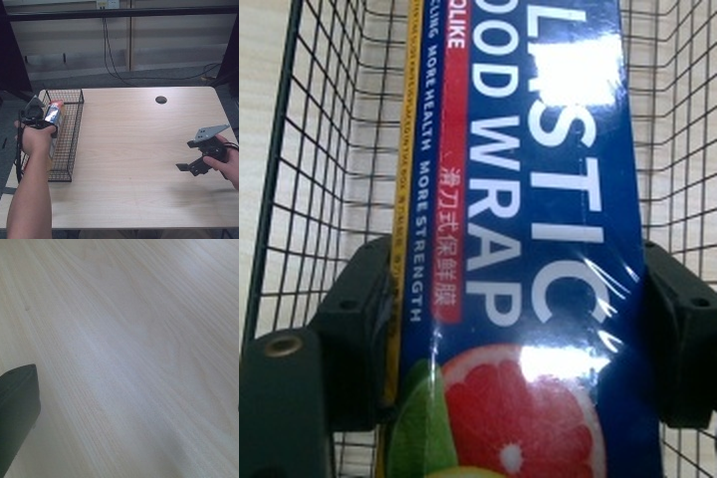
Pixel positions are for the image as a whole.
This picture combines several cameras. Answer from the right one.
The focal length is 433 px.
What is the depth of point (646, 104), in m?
0.204
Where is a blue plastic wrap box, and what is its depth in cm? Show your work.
Location: (520, 222)
Endpoints: (406, 239), (640, 239)
Size in the image = 640 - 406 = 234 px
True size ≈ 4.5 cm
Depth = focal length × true size / size in the image = 433 × 4.5 / 234 = 8.3 cm
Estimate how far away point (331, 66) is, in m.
0.196
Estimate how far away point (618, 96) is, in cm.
9.1
